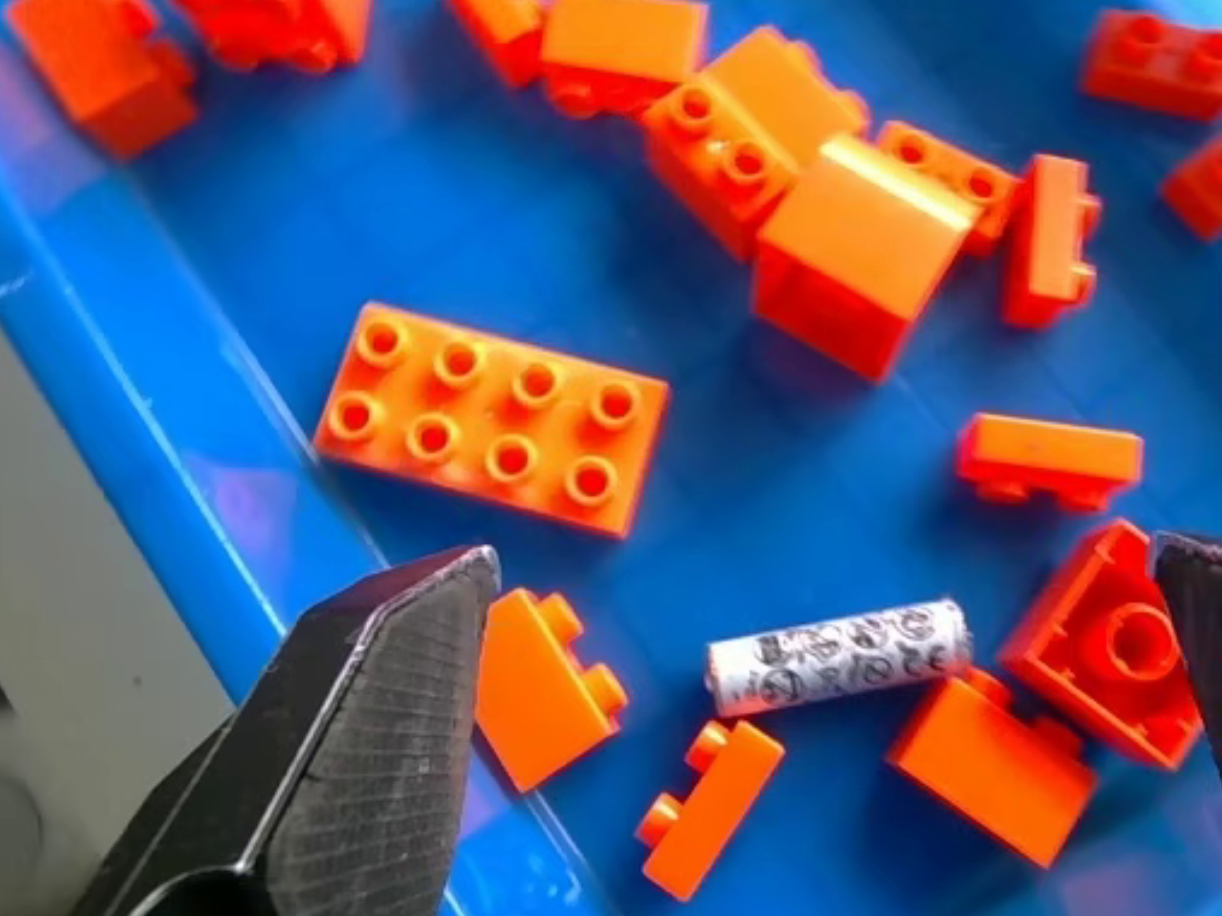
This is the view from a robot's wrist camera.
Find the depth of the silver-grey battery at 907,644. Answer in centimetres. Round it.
17 centimetres

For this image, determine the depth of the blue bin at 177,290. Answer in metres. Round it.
0.18 metres

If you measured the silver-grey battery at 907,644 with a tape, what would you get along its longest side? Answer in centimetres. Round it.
5 centimetres

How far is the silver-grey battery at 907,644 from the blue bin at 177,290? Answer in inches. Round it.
6 inches

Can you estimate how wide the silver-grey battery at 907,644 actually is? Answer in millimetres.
13 millimetres

